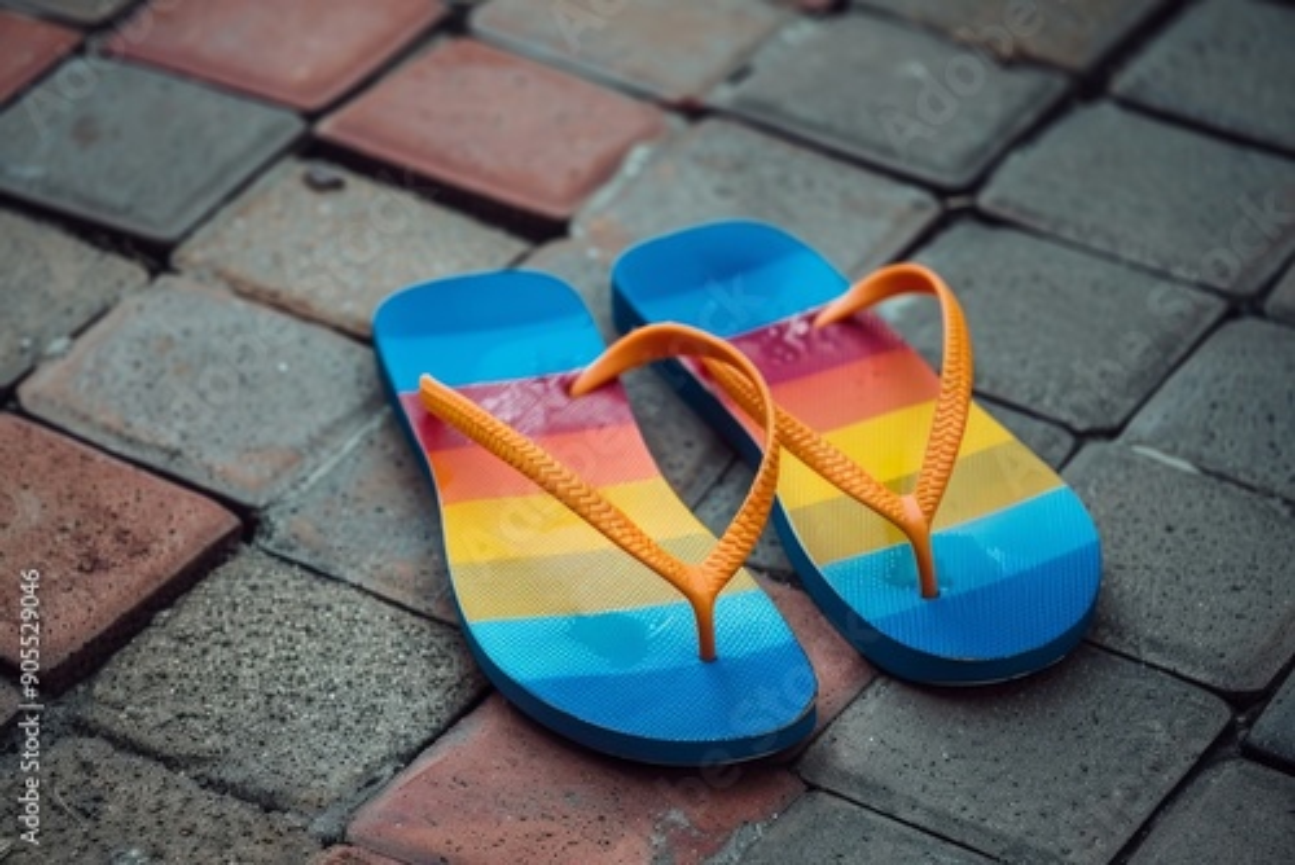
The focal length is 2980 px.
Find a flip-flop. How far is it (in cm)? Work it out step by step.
Position in the image: (576, 527)
Edge pixels: (431, 283), (731, 760)
Size in the image = sqrt((731 - 431)^2 + (760 - 283)^2) = 563 px
Real size: about 20.2 cm
Distance from the camera = focal length * real size / size in the image = 2980 * 20.2 / 563 = 106.9 cm
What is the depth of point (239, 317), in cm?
121.6
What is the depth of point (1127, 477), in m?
1.148
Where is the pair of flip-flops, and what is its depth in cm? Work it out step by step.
Position in the image: (648, 565)
Edge pixels: (405, 420), (1099, 571)
Size in the image = sqrt((1099 - 405)^2 + (571 - 420)^2) = 710 px
Real size: about 25.9 cm
Distance from the camera = focal length * real size / size in the image = 2980 * 25.9 / 710 = 108.7 cm
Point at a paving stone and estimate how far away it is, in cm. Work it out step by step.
Position in the image: (286, 687)
Edge pixels: (89, 692), (483, 682)
Size in the image = sqrt((483 - 89)^2 + (692 - 682)^2) = 394 px
Real size: about 13.9 cm
Distance from the camera = focal length * real size / size in the image = 2980 * 13.9 / 394 = 105.1 cm
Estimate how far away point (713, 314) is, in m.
1.184
